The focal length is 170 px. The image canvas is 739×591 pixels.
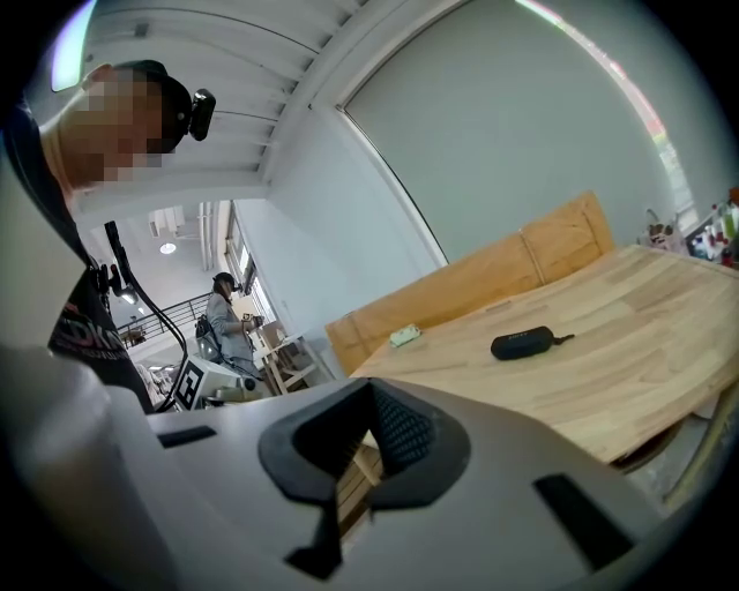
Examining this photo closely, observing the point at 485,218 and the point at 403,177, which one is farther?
the point at 403,177

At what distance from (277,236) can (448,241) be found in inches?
69.39

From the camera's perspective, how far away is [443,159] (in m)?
0.83

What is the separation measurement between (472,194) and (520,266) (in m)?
0.47

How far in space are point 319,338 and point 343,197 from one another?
1.41m

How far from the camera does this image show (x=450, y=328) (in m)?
0.76

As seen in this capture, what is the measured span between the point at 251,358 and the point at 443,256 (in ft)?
4.99

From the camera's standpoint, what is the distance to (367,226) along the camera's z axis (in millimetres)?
1094

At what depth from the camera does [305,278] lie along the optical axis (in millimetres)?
1675

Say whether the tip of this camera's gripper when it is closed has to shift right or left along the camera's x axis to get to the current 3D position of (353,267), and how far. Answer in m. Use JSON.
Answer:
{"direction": "left", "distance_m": 0.100}

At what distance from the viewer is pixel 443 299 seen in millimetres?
868

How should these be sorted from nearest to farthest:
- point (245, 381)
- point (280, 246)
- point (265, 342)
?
point (245, 381) → point (280, 246) → point (265, 342)

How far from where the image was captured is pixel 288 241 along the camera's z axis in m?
1.71

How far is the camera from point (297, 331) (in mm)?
2085

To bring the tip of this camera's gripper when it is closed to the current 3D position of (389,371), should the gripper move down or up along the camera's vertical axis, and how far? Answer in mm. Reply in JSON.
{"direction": "down", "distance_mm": 280}

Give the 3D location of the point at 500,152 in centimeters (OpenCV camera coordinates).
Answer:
(71.1, -73.9, 65.0)

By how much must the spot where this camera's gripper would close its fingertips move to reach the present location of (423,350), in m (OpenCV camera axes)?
(0.240, 0.204, 0.593)

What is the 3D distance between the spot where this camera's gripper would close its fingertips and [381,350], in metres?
0.91

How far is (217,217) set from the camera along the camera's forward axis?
3.36 meters

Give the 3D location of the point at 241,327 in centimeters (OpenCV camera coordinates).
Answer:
(-95.6, 28.2, 112.9)

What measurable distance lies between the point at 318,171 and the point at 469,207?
1.15m

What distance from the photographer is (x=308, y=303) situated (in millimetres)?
1751

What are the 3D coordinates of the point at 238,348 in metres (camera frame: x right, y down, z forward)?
(-0.937, 0.419, 1.046)

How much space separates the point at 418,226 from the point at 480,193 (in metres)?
0.40

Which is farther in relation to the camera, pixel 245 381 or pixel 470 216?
pixel 470 216

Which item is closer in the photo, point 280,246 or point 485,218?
point 485,218

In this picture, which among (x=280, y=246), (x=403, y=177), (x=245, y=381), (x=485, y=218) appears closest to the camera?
(x=245, y=381)
